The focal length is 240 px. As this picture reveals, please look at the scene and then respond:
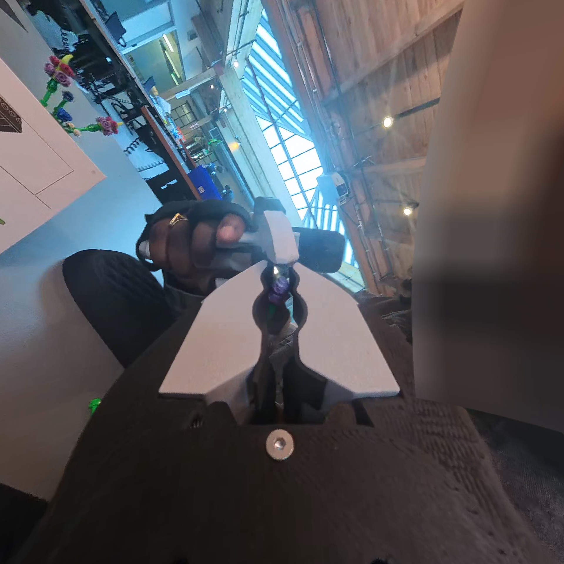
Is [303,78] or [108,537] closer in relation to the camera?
[108,537]

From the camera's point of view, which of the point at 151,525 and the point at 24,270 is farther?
the point at 24,270

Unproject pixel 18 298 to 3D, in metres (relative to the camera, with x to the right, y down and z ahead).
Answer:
(-0.161, 0.010, 0.145)

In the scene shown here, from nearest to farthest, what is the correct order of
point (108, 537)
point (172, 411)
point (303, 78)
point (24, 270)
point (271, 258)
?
1. point (108, 537)
2. point (172, 411)
3. point (271, 258)
4. point (24, 270)
5. point (303, 78)

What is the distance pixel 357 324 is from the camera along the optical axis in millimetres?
85

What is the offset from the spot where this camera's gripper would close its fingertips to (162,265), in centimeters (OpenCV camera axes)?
(-9.1, -0.3, 3.7)

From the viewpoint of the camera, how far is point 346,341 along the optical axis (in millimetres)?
78

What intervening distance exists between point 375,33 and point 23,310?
411.4 cm

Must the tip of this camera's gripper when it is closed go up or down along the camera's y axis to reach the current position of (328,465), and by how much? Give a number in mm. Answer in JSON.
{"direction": "down", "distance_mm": 45}

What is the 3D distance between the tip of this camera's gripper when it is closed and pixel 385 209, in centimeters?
469.2

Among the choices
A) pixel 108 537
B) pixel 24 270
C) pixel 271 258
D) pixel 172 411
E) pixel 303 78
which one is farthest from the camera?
pixel 303 78

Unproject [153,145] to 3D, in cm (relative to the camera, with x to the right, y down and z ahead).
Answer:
(-87.9, -93.5, 162.1)

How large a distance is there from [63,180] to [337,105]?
4791 millimetres

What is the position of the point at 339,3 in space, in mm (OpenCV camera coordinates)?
(719, -3487, 2962)

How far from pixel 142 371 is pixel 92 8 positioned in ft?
13.23

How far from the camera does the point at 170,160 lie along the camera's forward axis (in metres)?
1.62

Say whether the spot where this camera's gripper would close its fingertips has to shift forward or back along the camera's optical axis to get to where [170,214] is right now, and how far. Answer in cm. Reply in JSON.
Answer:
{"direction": "forward", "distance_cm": 3.8}

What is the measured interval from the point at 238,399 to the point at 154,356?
0.03 metres

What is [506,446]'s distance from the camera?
0.17 m

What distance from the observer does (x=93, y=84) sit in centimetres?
344.3

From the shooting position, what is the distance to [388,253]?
482.0 centimetres

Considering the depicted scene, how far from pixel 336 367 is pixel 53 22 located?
5.65 m

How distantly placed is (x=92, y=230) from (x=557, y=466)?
0.44 meters

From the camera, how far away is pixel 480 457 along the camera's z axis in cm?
5.1

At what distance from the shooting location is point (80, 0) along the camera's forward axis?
74.02 inches

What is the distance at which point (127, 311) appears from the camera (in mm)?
210

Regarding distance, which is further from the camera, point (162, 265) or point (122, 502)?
point (162, 265)
